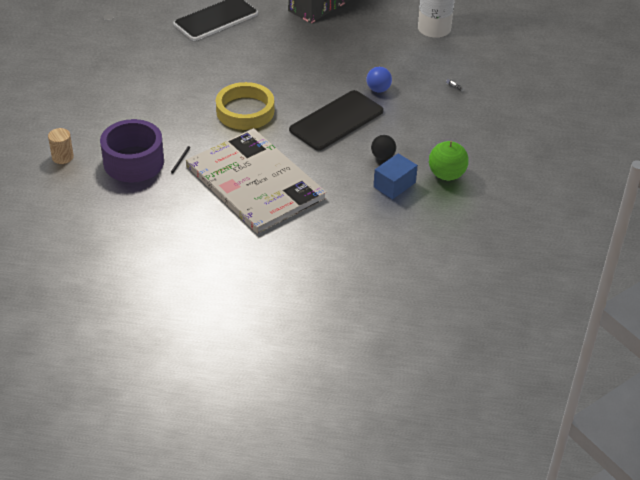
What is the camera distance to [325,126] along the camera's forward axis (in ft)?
6.26

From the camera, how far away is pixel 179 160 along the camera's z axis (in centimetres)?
184.6

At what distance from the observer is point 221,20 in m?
2.12

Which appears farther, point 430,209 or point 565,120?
point 565,120

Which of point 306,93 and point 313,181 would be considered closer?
point 313,181

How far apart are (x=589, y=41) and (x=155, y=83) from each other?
77.3cm

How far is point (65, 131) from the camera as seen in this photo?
1.83 m

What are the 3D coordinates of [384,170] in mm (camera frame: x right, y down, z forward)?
(98, -105, 1791)

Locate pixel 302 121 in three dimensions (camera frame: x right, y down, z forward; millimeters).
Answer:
(-28, -192, 1917)

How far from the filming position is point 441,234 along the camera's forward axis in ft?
5.73

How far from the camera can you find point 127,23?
6.954 feet

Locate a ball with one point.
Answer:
[379, 79]

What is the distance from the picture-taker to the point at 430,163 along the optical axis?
5.953 ft

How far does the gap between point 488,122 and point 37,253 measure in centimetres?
75.4

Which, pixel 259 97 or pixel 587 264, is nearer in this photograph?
pixel 587 264

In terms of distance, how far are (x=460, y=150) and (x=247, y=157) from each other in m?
0.33

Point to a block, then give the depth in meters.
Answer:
[395,176], 1.782 meters

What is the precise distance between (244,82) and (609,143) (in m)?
0.60

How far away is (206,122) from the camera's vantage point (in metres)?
1.92
